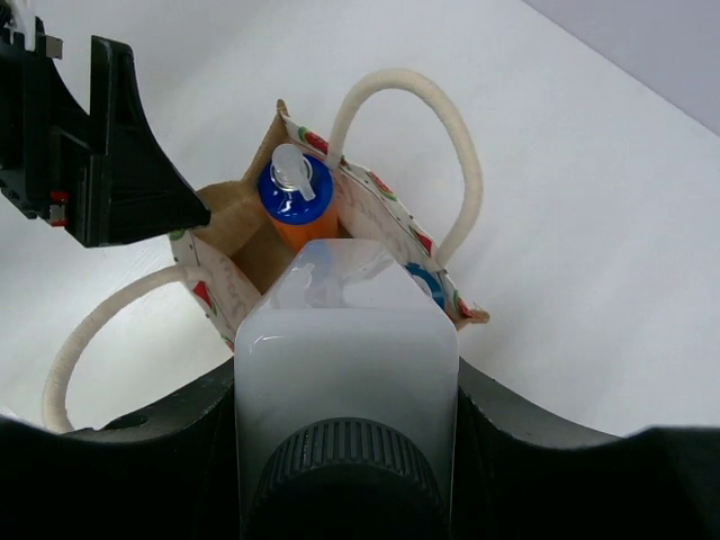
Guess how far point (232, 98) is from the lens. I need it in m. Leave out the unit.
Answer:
0.486
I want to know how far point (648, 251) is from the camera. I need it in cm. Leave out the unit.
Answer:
45.9
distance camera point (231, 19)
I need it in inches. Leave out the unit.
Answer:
20.0
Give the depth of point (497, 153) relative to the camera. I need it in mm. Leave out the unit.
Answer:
478
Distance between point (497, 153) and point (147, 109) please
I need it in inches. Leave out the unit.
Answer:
15.3
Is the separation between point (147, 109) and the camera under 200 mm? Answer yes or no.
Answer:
no
